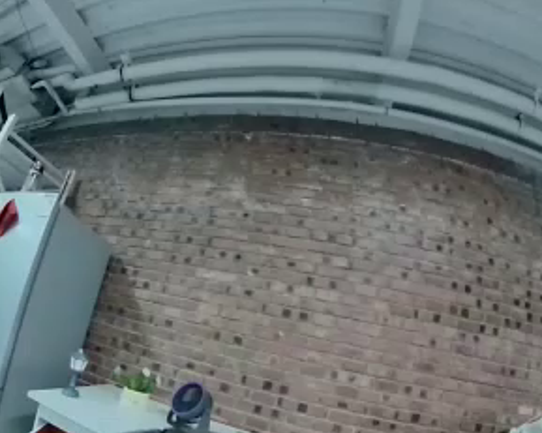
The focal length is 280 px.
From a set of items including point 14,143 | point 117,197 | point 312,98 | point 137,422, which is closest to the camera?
point 137,422

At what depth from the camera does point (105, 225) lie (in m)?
1.54

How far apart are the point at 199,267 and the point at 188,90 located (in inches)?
42.53

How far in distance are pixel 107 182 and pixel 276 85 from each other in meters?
1.20

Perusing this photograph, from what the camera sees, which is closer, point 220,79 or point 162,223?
point 162,223

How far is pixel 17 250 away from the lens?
0.82 metres

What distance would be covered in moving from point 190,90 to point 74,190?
1.03 meters

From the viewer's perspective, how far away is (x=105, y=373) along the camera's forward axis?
1.13 metres

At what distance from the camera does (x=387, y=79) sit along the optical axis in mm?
1739

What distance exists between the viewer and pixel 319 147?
70.99 inches

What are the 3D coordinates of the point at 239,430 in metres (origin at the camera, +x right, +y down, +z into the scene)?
(-0.076, 0.946, 1.060)

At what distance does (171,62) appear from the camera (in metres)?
1.57

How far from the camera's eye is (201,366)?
1192 millimetres

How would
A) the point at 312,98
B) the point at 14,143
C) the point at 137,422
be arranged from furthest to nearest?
the point at 312,98, the point at 14,143, the point at 137,422

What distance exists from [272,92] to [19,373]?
6.527 ft

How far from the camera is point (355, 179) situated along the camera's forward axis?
1.70 metres

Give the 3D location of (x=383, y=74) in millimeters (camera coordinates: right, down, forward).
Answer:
(612, -746, 1559)

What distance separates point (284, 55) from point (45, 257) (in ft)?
5.03

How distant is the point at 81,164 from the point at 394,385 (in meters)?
2.35

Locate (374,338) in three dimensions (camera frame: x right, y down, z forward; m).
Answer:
(0.508, 0.531, 1.300)

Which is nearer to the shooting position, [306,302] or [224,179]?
[306,302]

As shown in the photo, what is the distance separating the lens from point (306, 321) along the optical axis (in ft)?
4.33

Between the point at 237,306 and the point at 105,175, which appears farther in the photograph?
the point at 105,175
